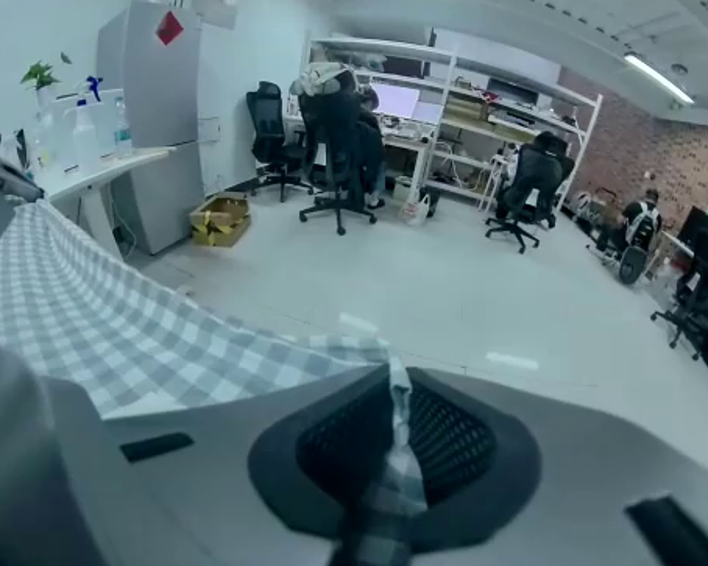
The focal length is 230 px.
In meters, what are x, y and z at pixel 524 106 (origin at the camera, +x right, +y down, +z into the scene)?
(1.963, -2.097, 1.812)

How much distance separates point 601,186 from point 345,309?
5.219m

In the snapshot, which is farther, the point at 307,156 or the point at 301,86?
the point at 307,156

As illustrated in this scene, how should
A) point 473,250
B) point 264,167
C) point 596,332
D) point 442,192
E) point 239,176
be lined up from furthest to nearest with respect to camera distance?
point 442,192, point 264,167, point 239,176, point 473,250, point 596,332

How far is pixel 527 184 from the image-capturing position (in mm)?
1574

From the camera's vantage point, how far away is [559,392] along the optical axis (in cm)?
85.4

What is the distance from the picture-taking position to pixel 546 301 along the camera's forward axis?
1.376 m

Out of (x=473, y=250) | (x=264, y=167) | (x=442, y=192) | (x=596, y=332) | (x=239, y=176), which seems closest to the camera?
(x=596, y=332)

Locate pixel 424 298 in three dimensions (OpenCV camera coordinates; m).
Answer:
(0.424, 0.101, 1.364)

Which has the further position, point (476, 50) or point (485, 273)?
point (476, 50)

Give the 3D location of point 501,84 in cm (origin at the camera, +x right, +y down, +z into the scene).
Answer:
(380.4, -539.3, 413.4)

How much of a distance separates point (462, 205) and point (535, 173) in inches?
50.64

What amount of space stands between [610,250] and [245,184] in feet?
15.091

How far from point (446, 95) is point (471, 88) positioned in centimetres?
35.6

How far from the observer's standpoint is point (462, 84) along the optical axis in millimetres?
1992

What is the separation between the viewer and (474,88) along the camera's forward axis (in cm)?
198.9

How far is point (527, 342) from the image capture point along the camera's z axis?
1108 millimetres

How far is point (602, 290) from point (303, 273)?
271.6 centimetres

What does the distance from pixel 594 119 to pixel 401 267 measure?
3.068 m

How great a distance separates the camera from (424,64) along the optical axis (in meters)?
3.746

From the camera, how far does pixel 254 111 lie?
6.056ft

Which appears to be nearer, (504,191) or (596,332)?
(596,332)

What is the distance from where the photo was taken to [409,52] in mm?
2029
